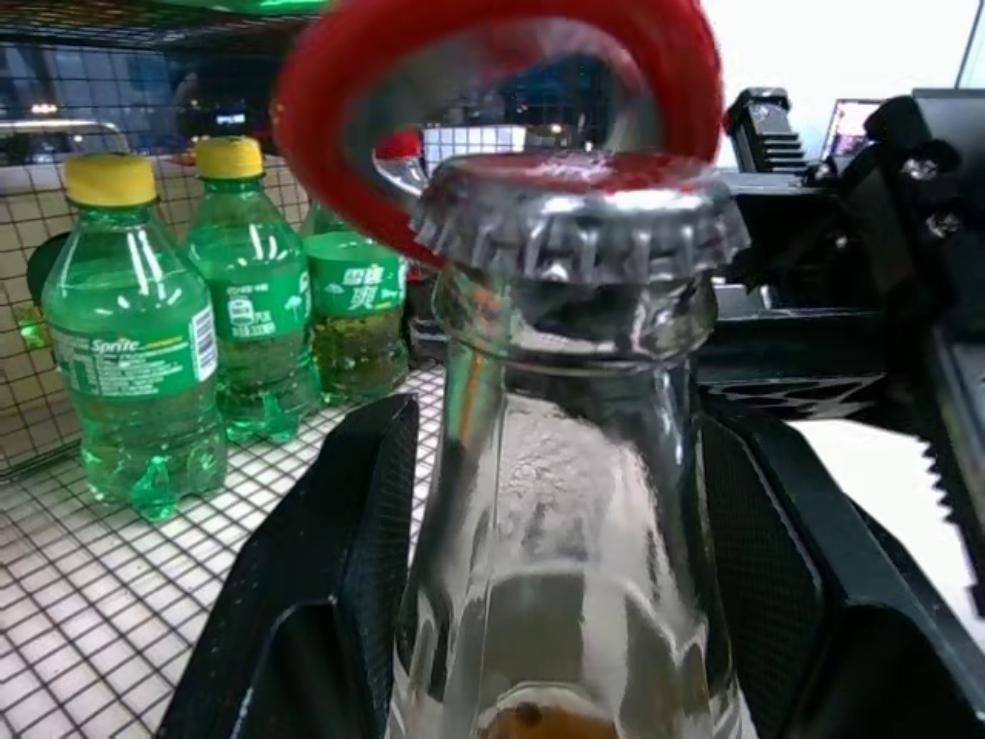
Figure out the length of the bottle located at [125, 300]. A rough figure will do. 16 cm.
